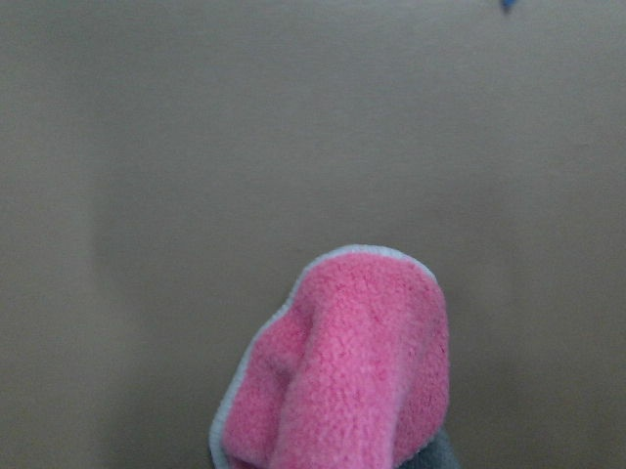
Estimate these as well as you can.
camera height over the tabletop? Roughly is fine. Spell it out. nineteen centimetres
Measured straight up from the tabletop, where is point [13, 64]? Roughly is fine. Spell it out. zero centimetres
